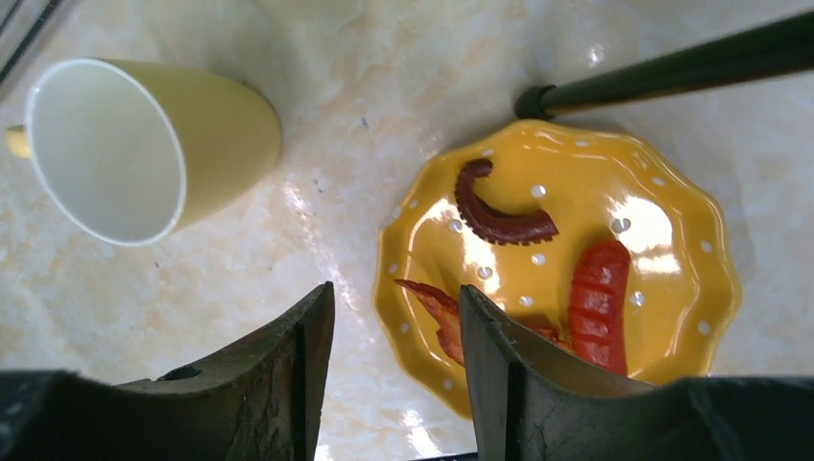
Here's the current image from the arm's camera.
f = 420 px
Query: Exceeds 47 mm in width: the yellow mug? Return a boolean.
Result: True
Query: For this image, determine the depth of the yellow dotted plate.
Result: About 217 mm.
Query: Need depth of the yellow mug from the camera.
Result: About 225 mm.
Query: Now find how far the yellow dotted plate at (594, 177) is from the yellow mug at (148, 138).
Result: About 241 mm.
